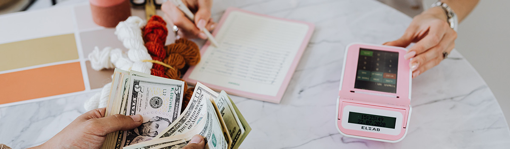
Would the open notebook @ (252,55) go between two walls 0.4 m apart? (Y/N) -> Y
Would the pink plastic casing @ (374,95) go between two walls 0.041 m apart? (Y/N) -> N
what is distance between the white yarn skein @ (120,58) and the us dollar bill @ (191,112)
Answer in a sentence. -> The distance separating the white yarn skein @ (120,58) and the us dollar bill @ (191,112) is roughly 0.177 m.
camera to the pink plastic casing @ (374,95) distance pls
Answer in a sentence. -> Seen from the camera, the pink plastic casing @ (374,95) lies at a depth of 0.709 m.
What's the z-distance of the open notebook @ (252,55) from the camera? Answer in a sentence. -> From the viewpoint of this photo, the open notebook @ (252,55) is 0.830 m away.
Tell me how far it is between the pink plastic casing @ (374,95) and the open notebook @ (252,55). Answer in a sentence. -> The actual distance between the pink plastic casing @ (374,95) and the open notebook @ (252,55) is close to 0.215 m.
